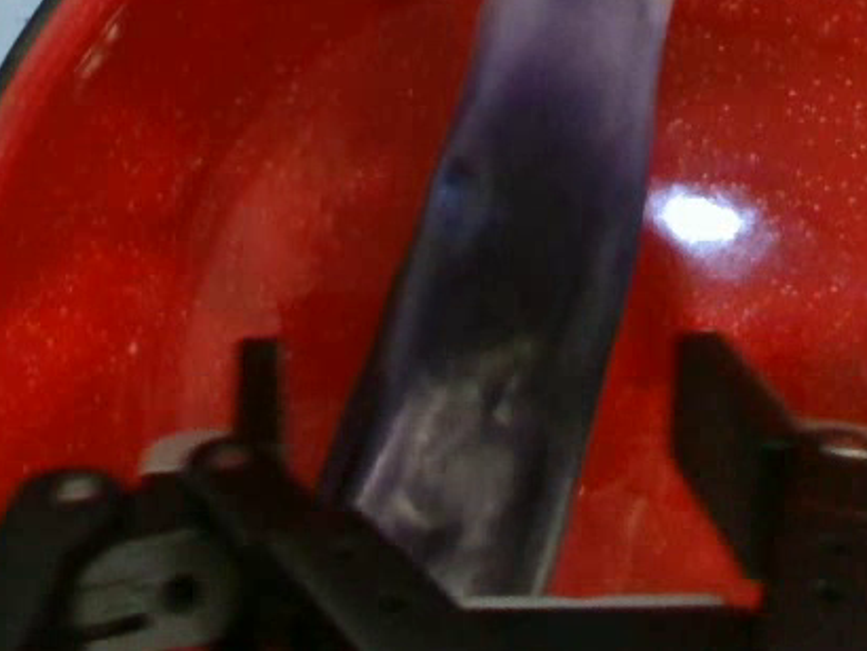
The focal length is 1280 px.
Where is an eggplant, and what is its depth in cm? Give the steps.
Pixel: (457, 453)
Endpoints: (455, 113), (647, 172)
Size in the image = sqrt((647 - 455)^2 + (172 - 113)^2) = 201 px
Real size: about 2.7 cm
Distance from the camera = focal length * real size / size in the image = 1280 * 2.7 / 201 = 17.2 cm
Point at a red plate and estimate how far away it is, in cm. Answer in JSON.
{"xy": [208, 132], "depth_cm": 22.5}
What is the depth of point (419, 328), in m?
0.186
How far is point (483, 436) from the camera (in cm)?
18.4
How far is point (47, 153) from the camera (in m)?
0.205
